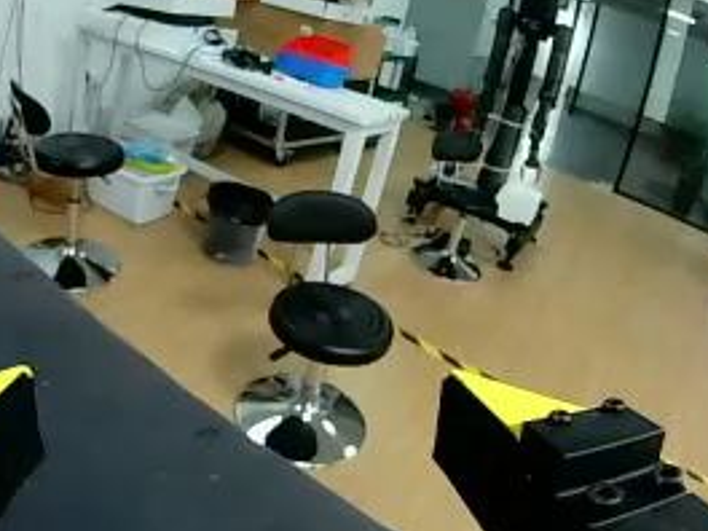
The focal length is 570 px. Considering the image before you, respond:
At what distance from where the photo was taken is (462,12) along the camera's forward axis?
528.0 centimetres

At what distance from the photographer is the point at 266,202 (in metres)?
2.237

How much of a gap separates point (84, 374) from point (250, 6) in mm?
3057

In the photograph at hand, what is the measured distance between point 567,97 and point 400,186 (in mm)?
2633

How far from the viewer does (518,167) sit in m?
3.176

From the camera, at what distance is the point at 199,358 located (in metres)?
1.691

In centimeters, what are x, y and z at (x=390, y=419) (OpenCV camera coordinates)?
(12.3, 47.7, 171.2)

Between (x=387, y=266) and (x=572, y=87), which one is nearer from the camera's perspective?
(x=387, y=266)

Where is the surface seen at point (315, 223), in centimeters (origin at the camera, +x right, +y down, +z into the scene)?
(-10.0, -10.7, 144.9)

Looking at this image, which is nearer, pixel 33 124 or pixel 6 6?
pixel 33 124

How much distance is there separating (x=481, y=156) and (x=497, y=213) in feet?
1.578

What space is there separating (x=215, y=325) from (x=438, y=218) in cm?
183.0

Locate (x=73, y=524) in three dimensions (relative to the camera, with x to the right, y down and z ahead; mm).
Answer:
(-179, 186, 325)

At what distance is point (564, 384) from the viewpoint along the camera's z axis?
2125mm

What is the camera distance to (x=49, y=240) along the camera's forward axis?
6.354ft

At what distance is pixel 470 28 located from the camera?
530.5 centimetres

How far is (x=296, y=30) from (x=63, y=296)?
2864 mm

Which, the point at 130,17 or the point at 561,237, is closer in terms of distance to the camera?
the point at 130,17

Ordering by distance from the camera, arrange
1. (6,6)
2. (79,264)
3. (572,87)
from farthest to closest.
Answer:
(572,87) > (6,6) > (79,264)

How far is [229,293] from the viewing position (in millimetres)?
2054

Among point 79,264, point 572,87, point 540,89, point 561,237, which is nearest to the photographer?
point 79,264

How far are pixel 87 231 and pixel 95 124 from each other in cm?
85.8

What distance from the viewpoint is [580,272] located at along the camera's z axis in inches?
125.58
